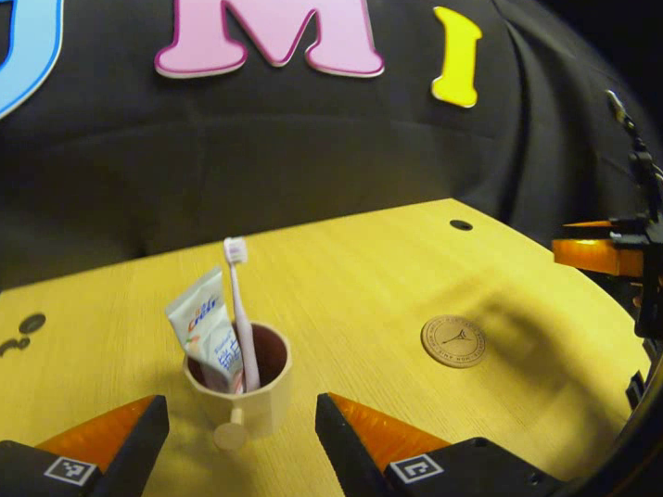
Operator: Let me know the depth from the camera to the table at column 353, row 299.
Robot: 39.1 cm
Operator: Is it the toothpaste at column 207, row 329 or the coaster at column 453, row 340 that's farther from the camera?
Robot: the coaster
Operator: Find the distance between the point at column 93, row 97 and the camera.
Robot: 23.0 cm
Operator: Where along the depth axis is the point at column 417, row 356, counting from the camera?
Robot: 30.8 cm
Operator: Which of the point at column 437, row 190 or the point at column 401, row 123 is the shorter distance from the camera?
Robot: the point at column 401, row 123
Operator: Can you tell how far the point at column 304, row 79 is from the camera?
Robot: 37.3 cm
